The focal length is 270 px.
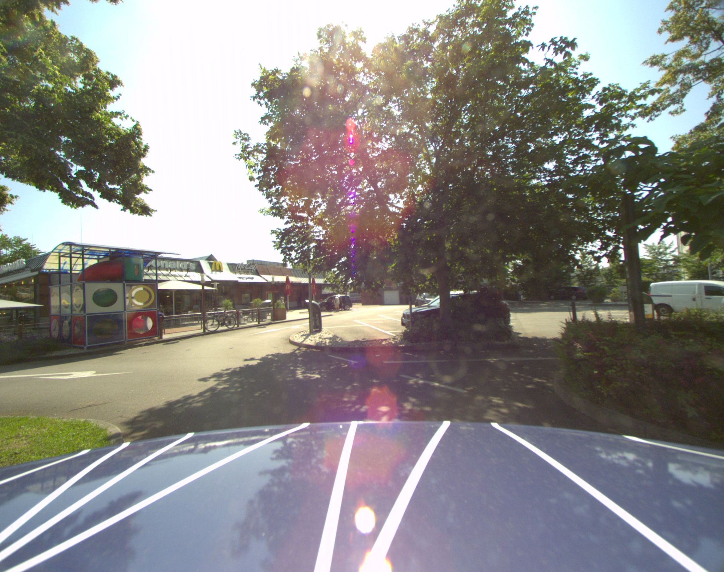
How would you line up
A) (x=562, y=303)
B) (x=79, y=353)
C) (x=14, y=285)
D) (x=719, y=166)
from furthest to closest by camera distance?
(x=562, y=303), (x=14, y=285), (x=79, y=353), (x=719, y=166)

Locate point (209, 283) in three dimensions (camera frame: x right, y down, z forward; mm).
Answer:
(-13197, -217, 23300)

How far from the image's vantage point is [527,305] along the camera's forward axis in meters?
29.5

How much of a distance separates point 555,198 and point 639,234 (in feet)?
5.94

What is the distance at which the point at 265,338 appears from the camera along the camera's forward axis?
12222mm

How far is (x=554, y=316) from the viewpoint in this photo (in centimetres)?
1814

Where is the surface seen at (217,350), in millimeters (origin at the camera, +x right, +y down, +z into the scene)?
(-5315, 2340, 9900)

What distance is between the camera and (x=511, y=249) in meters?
7.00

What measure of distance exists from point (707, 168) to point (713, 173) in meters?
0.08

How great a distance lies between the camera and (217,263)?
25309 mm

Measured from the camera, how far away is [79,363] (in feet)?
28.7

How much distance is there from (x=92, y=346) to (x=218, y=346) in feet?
14.6

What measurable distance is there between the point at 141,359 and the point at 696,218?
497 inches

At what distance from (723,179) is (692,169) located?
33cm

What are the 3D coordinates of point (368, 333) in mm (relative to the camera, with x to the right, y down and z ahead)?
(311, 2255, 13122)

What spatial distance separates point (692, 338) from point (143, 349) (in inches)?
625

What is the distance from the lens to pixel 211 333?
13.6m

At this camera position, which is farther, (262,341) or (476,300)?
(262,341)

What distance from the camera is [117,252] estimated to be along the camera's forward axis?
1058 centimetres

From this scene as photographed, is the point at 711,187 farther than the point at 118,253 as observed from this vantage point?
No

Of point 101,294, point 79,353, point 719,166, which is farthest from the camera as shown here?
point 101,294

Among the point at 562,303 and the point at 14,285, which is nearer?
the point at 14,285

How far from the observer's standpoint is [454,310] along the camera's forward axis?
1006cm
